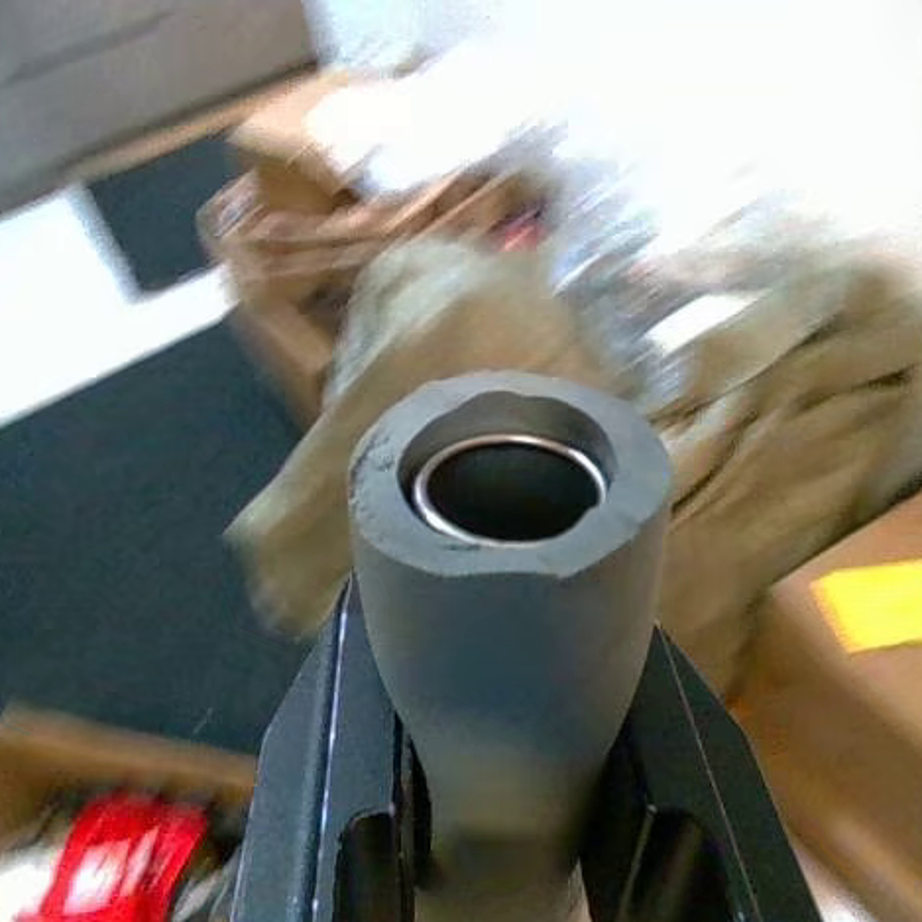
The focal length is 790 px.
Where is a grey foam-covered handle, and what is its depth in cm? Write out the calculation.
Position in the image: (510, 643)
Edges: (376, 657), (643, 657)
Span in pixels = 643 − 376 = 267 px
Real span ≈ 2.2 cm
Depth = focal length × real span ÷ span in pixels = 790 × 2.2 ÷ 267 = 6.5 cm
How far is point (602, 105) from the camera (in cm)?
86.5
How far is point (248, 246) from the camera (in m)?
1.069
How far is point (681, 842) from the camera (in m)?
0.067
